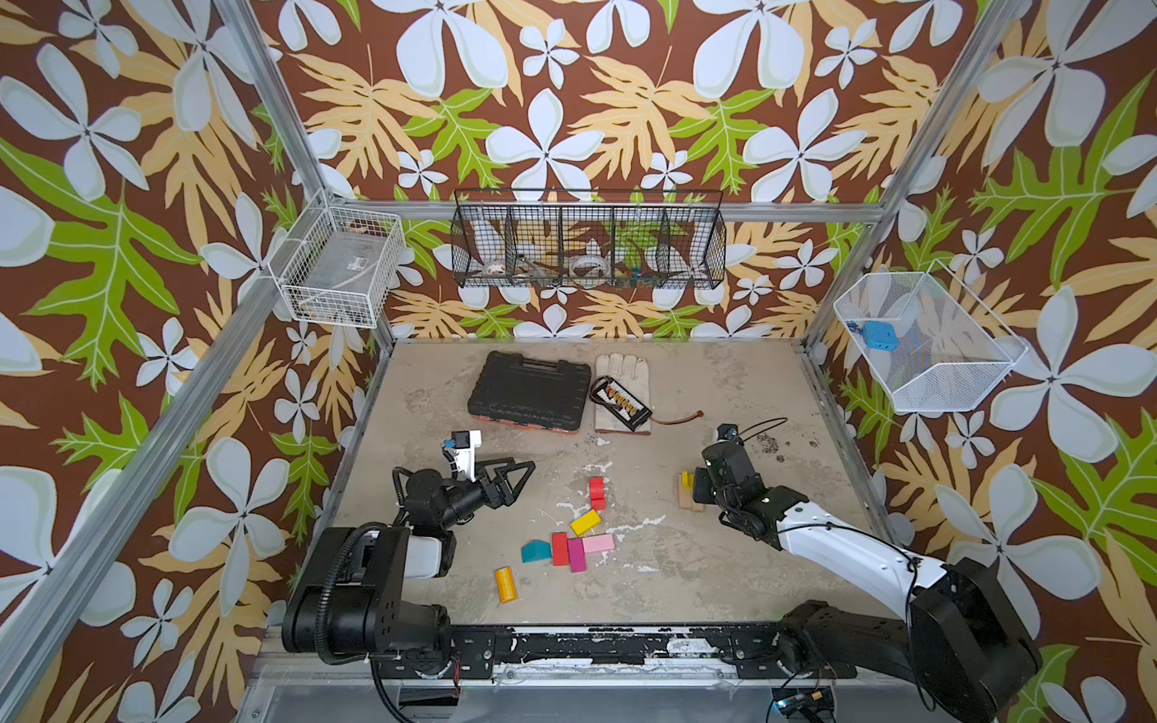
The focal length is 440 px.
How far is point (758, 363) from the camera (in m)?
1.20
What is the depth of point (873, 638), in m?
0.53
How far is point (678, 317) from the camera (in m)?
1.21
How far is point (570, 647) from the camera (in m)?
0.77
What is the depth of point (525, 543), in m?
0.87
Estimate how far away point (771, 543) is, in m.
0.62
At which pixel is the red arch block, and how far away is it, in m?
(598, 490), 0.942 m
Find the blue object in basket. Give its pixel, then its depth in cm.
(881, 335), 87.4 cm
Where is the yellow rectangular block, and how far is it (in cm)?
(590, 520), 90.4 cm
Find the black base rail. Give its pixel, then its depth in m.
(775, 650), 0.744 m
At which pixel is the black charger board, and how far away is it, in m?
(607, 392), 1.068 m
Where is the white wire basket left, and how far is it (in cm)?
(334, 273), 85.8 cm
